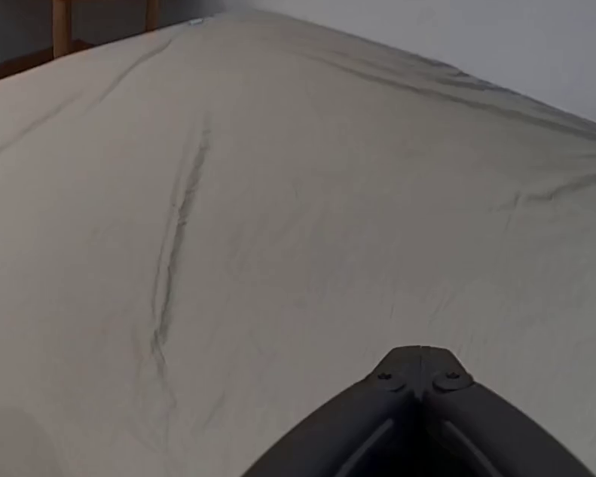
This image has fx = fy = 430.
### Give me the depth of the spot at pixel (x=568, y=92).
That's 1.022 m.

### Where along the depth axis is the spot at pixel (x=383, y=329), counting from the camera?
About 0.438 m.

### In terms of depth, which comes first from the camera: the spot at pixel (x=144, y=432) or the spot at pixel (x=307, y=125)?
The spot at pixel (x=144, y=432) is closer.

